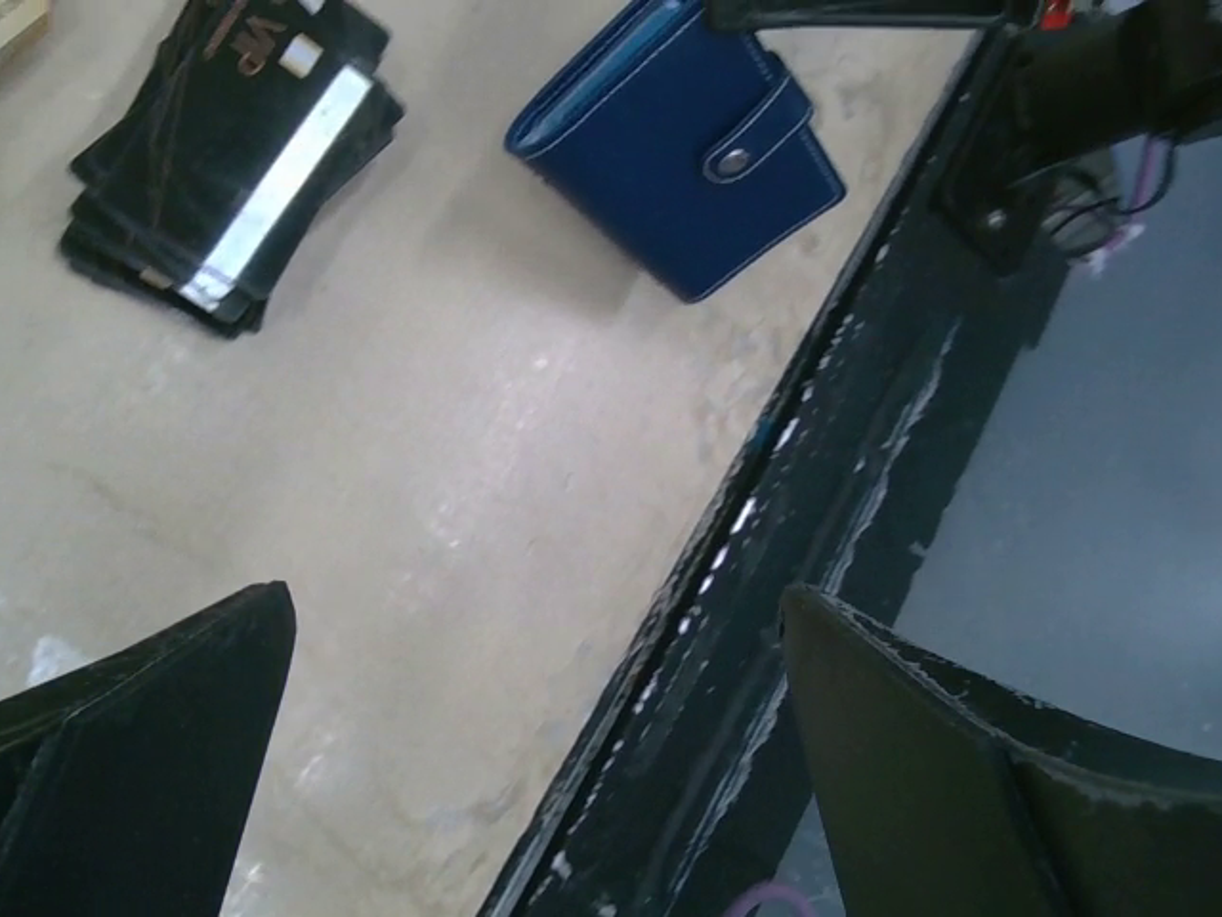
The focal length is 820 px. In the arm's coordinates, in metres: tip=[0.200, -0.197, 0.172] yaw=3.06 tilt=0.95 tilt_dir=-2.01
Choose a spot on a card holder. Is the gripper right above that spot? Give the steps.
Card holder: at (661, 132)
Spot straight below the gripper: (351, 543)
Error right in the image ≈ 0.078 m
Error up in the image ≈ 0.131 m
Image right, in the arm's axes = (cos(yaw), sin(yaw)) = (cos(3.06), sin(3.06)) = (-0.997, 0.082)
Image up, in the arm's axes = (-sin(yaw), cos(yaw)) = (-0.082, -0.997)
Move = error right × image right + error up × image up = 0.078 × (-0.997, 0.082) + 0.131 × (-0.082, -0.997) = (-0.089, -0.124) m
Target = tip + move = (0.200, -0.197) + (-0.089, -0.124) = (0.111, -0.321) m
Length of the move = √((-0.089)² + (-0.124)²) = 0.153 m
Lined up (within 0.02 m)? 0.153 ≥ 0.02, so no
